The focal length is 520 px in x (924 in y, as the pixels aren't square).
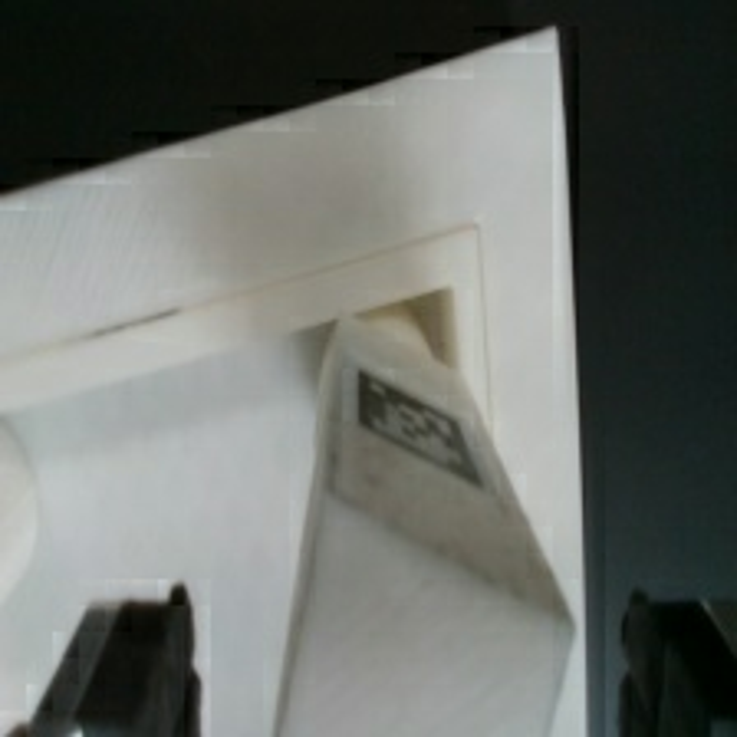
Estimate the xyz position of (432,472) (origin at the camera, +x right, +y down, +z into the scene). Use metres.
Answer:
(0.008, 0.009, 0.074)

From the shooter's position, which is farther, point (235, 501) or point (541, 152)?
point (235, 501)

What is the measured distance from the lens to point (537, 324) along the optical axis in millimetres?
121

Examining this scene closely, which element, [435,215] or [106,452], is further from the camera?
[106,452]

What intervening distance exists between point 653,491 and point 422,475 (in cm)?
11.7

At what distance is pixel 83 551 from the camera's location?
148mm

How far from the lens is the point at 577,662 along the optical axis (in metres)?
0.134

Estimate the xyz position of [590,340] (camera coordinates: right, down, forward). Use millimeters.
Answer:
(63, -4, 151)

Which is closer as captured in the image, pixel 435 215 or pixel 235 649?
pixel 435 215

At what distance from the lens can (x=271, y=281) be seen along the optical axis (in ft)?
0.384

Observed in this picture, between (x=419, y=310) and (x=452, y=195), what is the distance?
19 millimetres

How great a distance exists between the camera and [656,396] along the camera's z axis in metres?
0.154

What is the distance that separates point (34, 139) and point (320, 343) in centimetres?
8.0

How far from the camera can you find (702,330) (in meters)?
0.152

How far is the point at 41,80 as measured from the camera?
5.30 inches

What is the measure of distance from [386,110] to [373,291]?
0.074ft

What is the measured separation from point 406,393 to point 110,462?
94mm

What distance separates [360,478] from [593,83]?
0.365 ft

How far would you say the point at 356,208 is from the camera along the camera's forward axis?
0.379ft

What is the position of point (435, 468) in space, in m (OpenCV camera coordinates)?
(0.009, 0.009, 0.076)

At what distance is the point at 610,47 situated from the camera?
0.460ft
